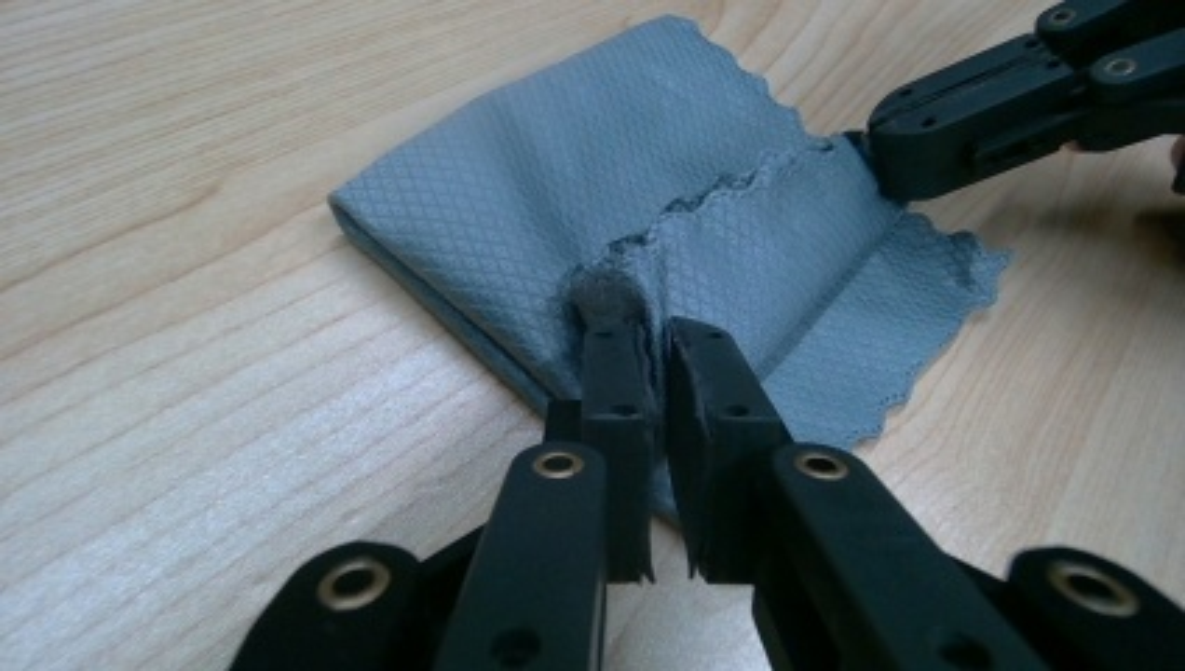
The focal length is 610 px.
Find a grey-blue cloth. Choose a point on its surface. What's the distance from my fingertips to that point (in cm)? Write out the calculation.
Where the fingertips would meet: pixel (644, 376), depth ≈ 11.4 cm
Grey-blue cloth: pixel (624, 177), depth ≈ 14.5 cm
Forward = object depth - fingertip depth = 14.5 - 11.4 = 3.1 cm
Right of the fingertips ≈ -0.2 cm
Down from the fingertips ≈ -4.5 cm
Total distance = sqrt(forward^2 + right^2 + down^2) = sqrt(3.1^2 + (-0.2)^2 + (-4.5)^2) = 5.5 cm
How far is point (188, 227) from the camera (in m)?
0.123
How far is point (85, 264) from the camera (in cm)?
11.4
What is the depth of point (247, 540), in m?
0.096
